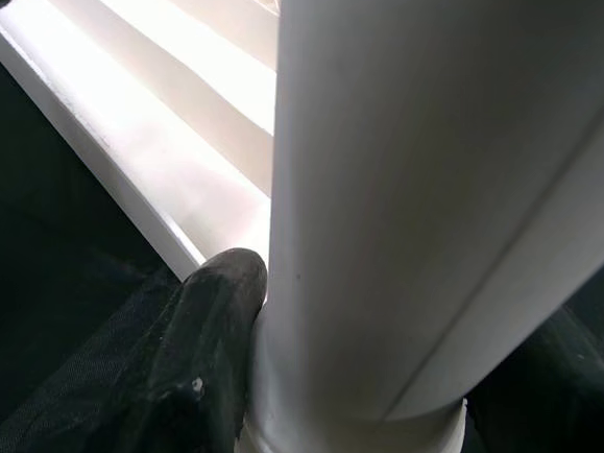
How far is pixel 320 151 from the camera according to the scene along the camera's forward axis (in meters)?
0.06

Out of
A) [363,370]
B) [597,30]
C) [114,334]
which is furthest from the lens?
[114,334]

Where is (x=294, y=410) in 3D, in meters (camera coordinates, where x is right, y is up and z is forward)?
(-0.001, -0.029, 0.068)

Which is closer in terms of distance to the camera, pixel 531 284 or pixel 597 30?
pixel 597 30

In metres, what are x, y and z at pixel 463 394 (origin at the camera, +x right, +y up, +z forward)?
(0.025, -0.026, 0.066)

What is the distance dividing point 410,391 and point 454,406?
0.034 ft

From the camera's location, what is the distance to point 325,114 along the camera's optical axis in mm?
56

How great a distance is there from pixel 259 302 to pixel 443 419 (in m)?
0.04

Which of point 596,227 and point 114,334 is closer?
point 596,227

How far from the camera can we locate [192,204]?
218mm

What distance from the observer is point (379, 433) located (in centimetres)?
6.7

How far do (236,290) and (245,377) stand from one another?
15 millimetres

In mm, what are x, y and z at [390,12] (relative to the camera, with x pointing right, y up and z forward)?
(9, 22, 42)

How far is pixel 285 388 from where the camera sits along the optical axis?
0.225 feet

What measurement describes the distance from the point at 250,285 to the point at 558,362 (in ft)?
0.17

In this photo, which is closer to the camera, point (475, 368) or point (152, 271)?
point (475, 368)

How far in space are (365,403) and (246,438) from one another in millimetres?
22

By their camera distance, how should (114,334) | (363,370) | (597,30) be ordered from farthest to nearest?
(114,334) → (363,370) → (597,30)

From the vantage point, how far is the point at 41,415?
14.8 centimetres

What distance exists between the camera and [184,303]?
2.60 inches

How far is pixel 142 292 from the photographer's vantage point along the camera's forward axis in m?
0.18

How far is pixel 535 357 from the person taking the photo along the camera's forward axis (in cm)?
6.2

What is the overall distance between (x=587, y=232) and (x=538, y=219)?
1.1 centimetres
